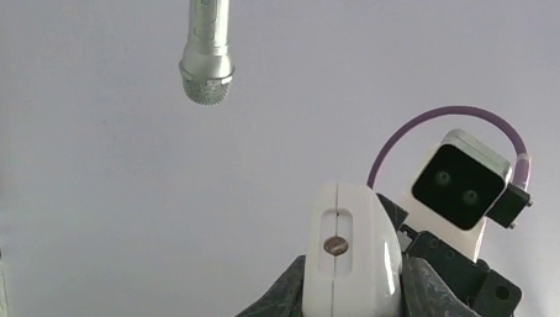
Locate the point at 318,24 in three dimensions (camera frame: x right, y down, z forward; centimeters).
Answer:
(5.4, -17.5, 71.1)

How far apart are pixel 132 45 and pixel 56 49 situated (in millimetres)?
84

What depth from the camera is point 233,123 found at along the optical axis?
2.426 ft

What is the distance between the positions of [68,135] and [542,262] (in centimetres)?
77.3

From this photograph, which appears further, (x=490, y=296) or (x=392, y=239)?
(x=490, y=296)

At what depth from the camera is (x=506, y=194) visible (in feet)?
0.879

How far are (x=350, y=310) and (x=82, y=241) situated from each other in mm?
727

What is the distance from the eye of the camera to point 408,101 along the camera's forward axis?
2.477ft

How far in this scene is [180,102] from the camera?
0.722 meters

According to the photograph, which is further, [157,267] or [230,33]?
[157,267]

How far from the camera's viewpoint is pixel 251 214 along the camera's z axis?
0.783 metres

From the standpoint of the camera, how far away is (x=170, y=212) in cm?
76.8

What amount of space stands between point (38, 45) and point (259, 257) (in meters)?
0.393

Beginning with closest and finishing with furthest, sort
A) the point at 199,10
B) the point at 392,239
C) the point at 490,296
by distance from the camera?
the point at 392,239
the point at 490,296
the point at 199,10

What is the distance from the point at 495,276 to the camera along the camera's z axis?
0.251 meters

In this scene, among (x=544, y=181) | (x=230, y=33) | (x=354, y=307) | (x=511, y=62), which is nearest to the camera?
(x=354, y=307)

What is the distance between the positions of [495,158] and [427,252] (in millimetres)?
65

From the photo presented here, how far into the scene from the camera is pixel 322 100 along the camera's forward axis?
29.23 inches

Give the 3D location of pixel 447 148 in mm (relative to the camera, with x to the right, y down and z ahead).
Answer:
(89, -5, 272)

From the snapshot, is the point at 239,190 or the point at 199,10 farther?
the point at 239,190

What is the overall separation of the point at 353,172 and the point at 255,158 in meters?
0.143

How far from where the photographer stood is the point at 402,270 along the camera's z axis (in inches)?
4.78

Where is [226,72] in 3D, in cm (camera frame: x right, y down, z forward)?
(-4.6, -7.8, 50.6)
